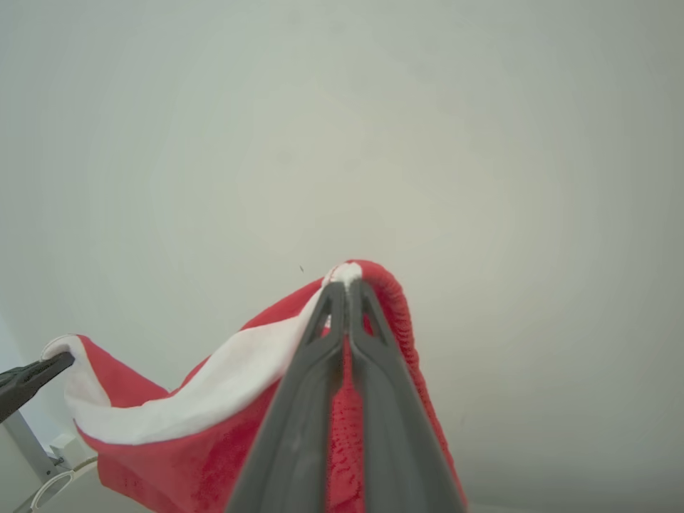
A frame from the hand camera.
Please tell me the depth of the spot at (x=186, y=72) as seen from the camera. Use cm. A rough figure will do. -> 43
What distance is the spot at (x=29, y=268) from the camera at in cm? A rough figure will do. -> 64
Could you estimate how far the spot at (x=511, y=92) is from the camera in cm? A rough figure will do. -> 32
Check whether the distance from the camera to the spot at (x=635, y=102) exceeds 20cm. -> Yep.
